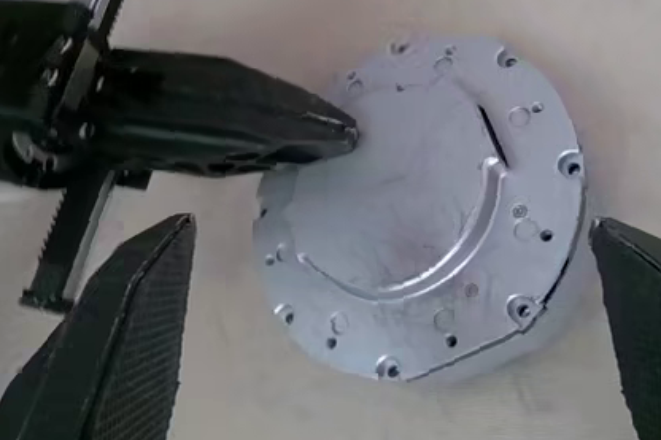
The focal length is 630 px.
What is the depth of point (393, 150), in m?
0.164
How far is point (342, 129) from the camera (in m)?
0.163
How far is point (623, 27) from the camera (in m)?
0.178
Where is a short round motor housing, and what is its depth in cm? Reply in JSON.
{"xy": [425, 254], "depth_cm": 14.8}
